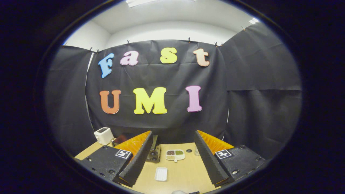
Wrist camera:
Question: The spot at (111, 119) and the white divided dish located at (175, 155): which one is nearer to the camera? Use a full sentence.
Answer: Out of the spot at (111, 119) and the white divided dish located at (175, 155), closest to the camera is the white divided dish located at (175, 155).

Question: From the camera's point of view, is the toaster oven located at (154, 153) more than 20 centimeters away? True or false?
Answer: True.

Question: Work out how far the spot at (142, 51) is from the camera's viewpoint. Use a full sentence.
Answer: Measured from the camera, the spot at (142, 51) is 84.4 centimeters away.

